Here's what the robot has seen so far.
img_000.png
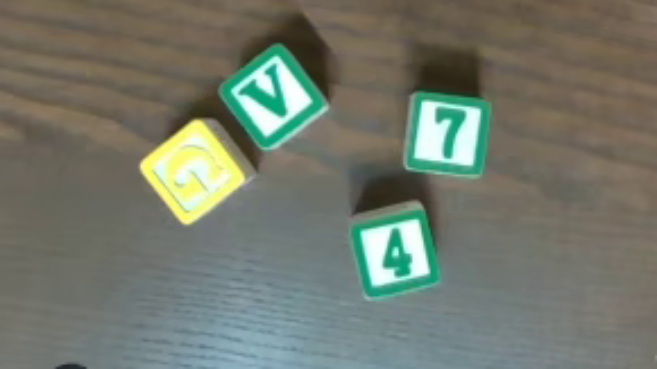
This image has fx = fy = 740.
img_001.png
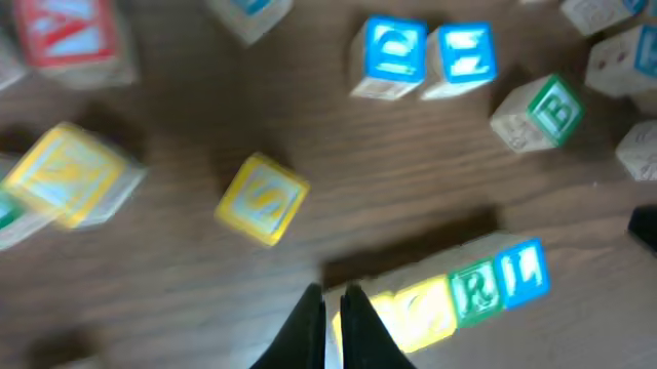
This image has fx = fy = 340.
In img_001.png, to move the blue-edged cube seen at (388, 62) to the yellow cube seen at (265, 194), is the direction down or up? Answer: down
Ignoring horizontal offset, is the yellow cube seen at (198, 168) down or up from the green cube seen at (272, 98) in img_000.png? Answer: down
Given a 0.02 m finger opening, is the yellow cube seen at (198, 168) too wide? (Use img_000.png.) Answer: Yes
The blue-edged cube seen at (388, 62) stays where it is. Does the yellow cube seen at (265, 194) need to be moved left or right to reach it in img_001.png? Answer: right
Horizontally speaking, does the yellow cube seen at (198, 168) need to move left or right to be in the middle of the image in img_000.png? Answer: right
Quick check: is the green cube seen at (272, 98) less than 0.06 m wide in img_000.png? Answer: Yes
